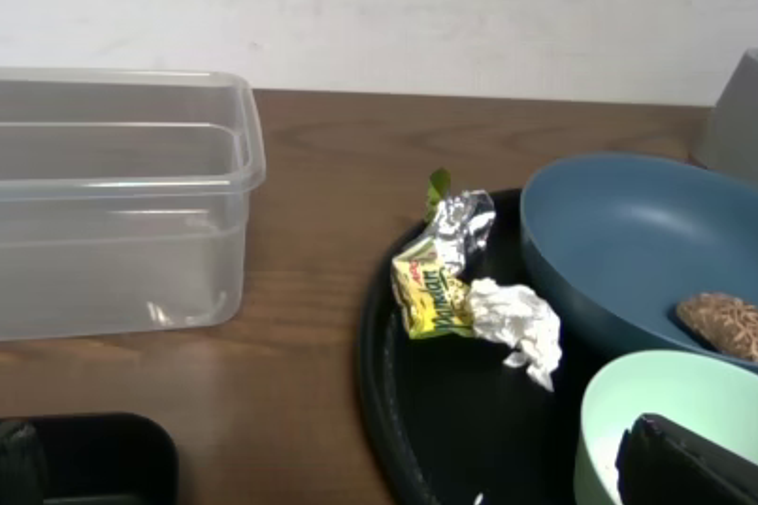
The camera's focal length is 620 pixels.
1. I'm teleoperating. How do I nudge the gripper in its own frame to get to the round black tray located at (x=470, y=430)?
65 millimeters to the right; 140 millimeters down; 150 millimeters forward
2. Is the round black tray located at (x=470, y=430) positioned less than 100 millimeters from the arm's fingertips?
nope
